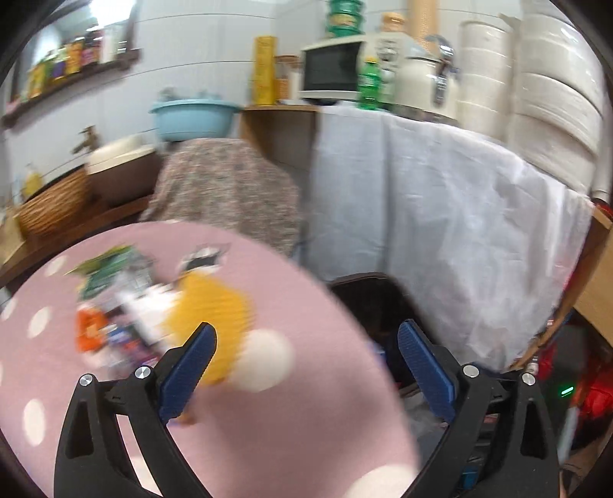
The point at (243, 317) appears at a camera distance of 0.236 meters.
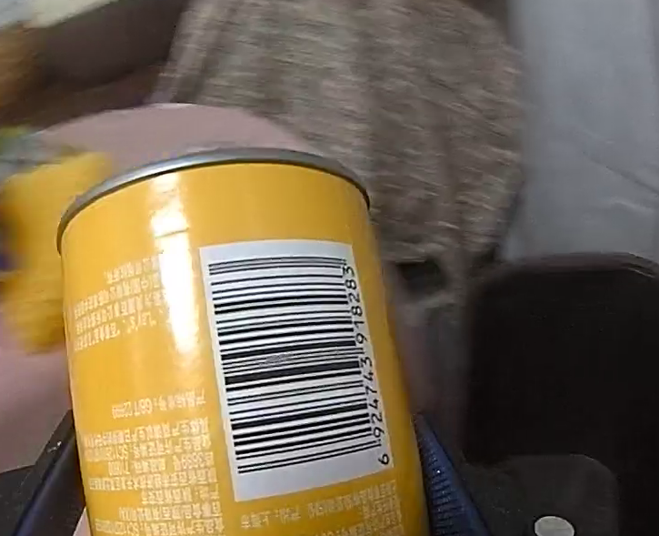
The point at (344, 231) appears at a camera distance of 0.096 meters.
